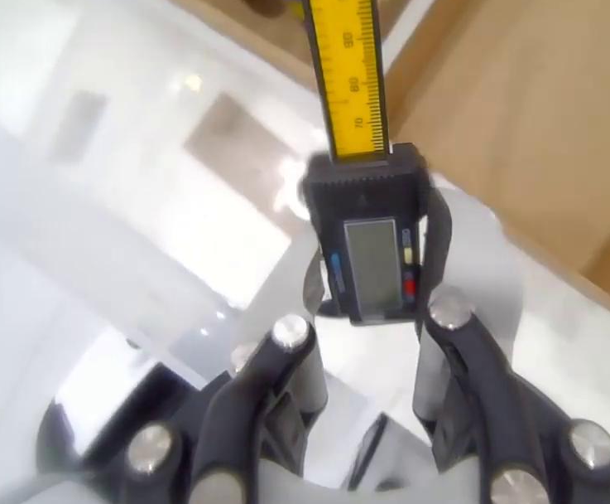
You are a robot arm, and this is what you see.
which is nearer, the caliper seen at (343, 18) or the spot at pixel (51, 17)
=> For the caliper seen at (343, 18) versus the spot at pixel (51, 17), closer to the camera is the caliper seen at (343, 18).
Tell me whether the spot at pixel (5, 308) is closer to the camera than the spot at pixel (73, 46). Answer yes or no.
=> no
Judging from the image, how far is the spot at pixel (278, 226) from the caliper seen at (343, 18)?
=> A string stretched from the spot at pixel (278, 226) to the caliper seen at (343, 18) would measure 27.3 cm.
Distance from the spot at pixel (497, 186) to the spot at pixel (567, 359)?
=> As the crow flies, the spot at pixel (567, 359) to the spot at pixel (497, 186) is 15.4 cm.
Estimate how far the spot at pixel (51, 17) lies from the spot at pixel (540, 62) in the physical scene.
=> In the real scene, the spot at pixel (540, 62) and the spot at pixel (51, 17) are separated by 43.1 cm, point to point.
